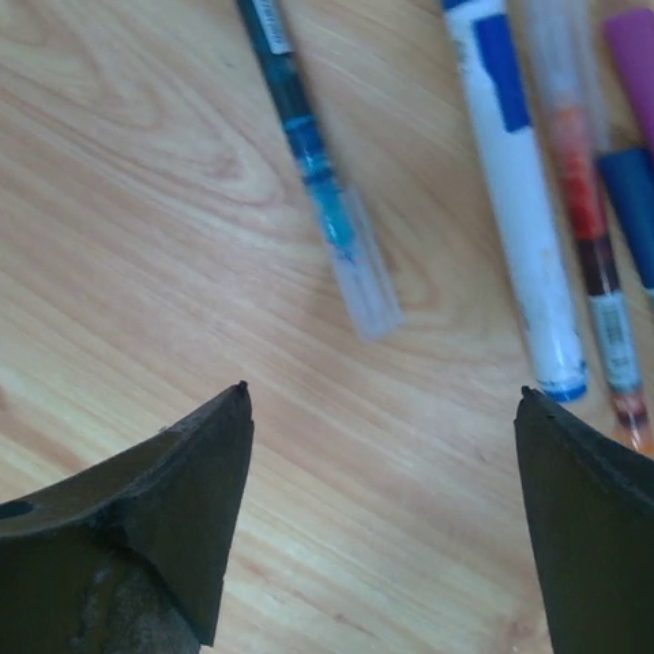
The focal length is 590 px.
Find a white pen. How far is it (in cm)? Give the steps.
Position in the image: (518, 235)
Opposite edges: (494, 204), (546, 191)
Span in pixels = √((546 − 494)² + (204 − 191)²) = 54 px
True span ≈ 1.4 cm
Depth = focal length × true span / span in pixels = 590 × 1.4 / 54 = 15.3 cm
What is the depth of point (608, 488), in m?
0.090
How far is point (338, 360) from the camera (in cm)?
18.9
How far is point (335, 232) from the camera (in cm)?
16.5
